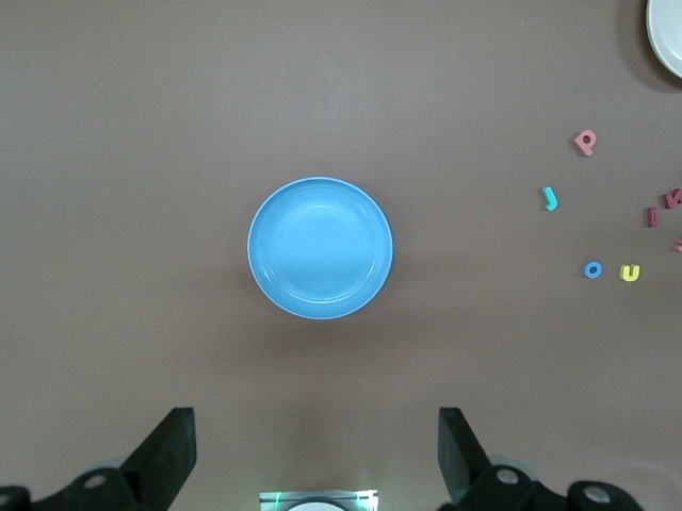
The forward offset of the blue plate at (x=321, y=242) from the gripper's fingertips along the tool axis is 42.2cm.
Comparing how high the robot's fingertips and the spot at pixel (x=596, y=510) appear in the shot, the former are higher.
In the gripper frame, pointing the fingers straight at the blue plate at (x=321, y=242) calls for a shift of 2.3cm left and 5.1cm up.
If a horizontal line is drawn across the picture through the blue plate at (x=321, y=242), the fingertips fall below it.
